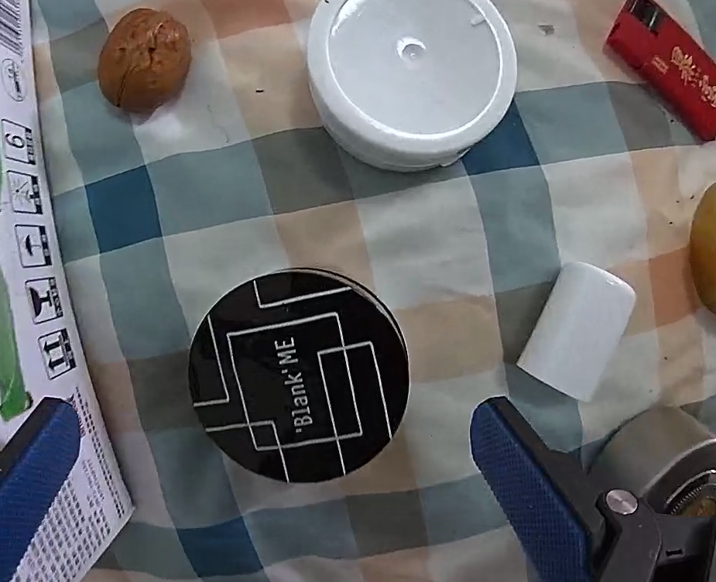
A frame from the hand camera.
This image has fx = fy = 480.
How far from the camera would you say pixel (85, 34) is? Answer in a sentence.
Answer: Pixel (85, 34) sits 14.8 cm from the camera.
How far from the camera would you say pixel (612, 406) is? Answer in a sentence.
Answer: Pixel (612, 406) sits 17.4 cm from the camera.
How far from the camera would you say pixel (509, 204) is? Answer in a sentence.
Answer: Pixel (509, 204) sits 16.3 cm from the camera.
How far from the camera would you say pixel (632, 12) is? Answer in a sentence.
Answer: Pixel (632, 12) sits 14.4 cm from the camera.
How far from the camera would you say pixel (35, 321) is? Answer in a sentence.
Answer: Pixel (35, 321) sits 13.5 cm from the camera.
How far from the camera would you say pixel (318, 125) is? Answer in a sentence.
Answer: Pixel (318, 125) sits 15.8 cm from the camera.
